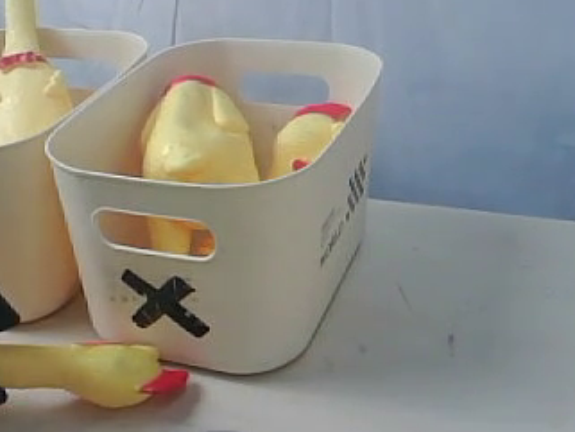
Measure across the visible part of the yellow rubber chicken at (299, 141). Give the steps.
True size ≈ 7.4 cm
Edges: (269, 173), (337, 104)
Size in pixels = √((337 − 269)² + (173 − 104)²) = 97 px
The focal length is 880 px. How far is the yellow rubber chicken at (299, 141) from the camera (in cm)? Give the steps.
Depth = focal length × true size ÷ size in pixels = 880 × 7.4 ÷ 97 = 67.1 cm
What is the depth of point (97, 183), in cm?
50.6
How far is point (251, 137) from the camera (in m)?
0.707
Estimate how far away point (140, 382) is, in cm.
53.0
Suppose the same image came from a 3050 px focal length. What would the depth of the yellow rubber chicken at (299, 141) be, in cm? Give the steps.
Depth = focal length × true size ÷ size in pixels = 3050 × 7.4 ÷ 97 = 232.7 cm
